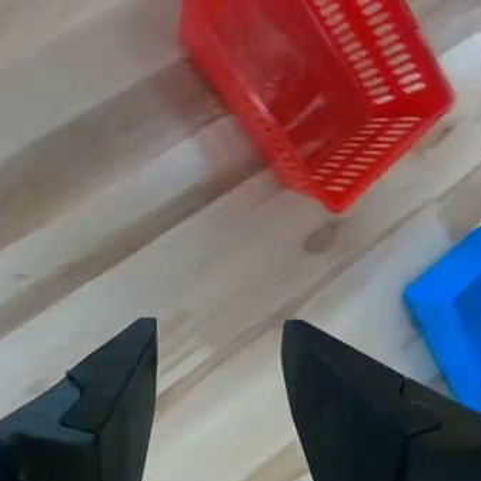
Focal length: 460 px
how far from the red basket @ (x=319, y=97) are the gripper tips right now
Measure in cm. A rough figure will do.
27 centimetres
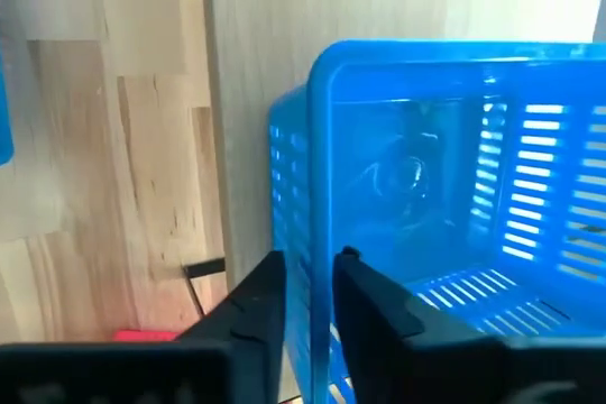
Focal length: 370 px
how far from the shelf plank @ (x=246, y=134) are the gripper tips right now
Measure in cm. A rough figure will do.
5 centimetres
